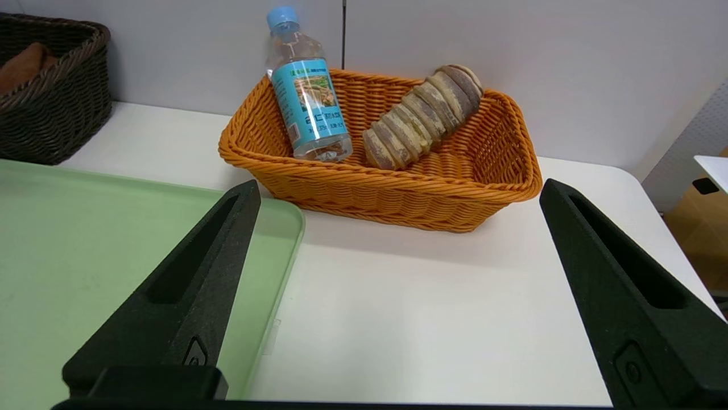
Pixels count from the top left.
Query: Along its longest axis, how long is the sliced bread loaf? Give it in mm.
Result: 149
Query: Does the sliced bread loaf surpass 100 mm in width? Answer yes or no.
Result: No
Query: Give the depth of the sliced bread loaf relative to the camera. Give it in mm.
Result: 402
